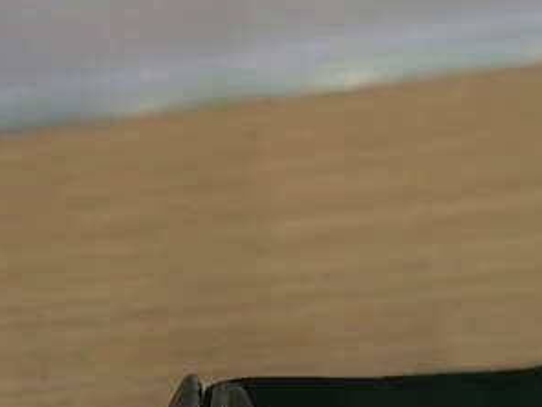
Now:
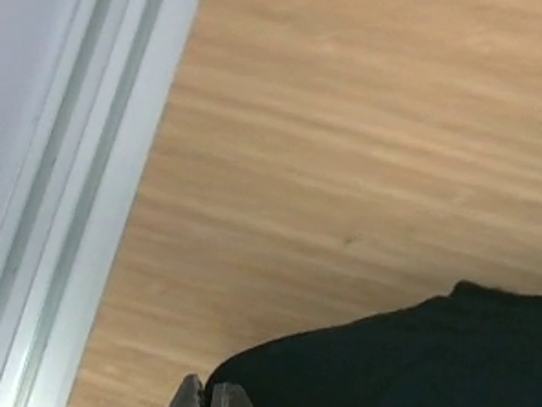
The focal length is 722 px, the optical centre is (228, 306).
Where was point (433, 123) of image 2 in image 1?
[77, 283]
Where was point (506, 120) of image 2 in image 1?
[121, 263]
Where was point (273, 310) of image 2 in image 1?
out of view
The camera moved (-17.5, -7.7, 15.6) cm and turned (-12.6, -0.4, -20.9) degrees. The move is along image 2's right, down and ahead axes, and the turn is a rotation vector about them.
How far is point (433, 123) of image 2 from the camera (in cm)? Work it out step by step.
Match in image 1: (77, 283)
Lens distortion: small
With the camera's turn undone = (77, 283) rotated by (12.6, 0.4, 20.9) degrees = (125, 70)
Shift in x = 125 - 433 = -308 px
Pixels from centre = 125 - 228 = -103 px
Depth = (focal length * move right - pixels from centre * move ahead) / shift = (722 * (-17.5) - (-103) * 15.6) / (-308) = (-12635 - (-1606.8)) / (-308) = -11028.2 / (-308) = 35.8 cm
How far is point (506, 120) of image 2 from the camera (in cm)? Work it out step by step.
Match in image 1: (121, 263)
Lens distortion: small
With the camera's turn undone = (121, 263) rotated by (12.6, 0.4, 20.9) degrees = (174, 66)
Shift in x = 174 - 506 = -332 px
Pixels from centre = 174 - 228 = -54 px
Depth = (focal length * move right - pixels from centre * move ahead) / shift = (722 * (-17.5) - (-54) * 15.6) / (-332) = (-12635 - (-842.4)) / (-332) = -11792.6 / (-332) = 35.5 cm
